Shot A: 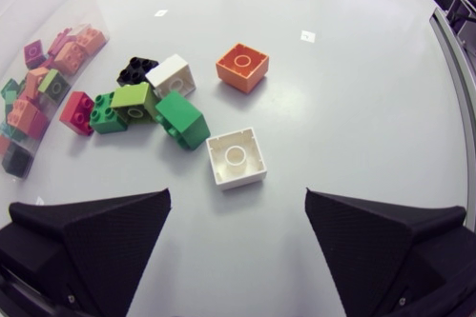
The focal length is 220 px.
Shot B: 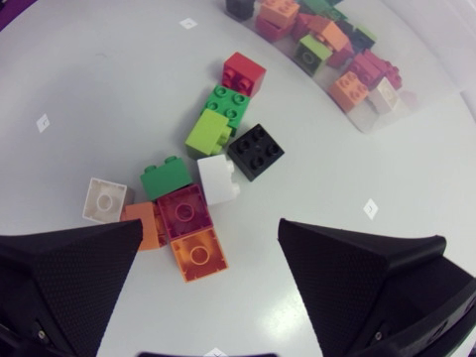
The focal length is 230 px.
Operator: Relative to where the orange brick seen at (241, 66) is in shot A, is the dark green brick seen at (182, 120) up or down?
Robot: down
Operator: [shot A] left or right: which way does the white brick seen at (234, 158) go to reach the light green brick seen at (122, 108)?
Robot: left
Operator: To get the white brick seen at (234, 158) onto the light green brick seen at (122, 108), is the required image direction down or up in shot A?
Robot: up
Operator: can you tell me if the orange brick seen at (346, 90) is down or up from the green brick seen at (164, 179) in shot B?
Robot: up
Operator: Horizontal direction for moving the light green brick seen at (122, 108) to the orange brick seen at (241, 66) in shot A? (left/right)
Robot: right
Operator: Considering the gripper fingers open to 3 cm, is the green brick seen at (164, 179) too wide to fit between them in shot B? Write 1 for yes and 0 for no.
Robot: 0
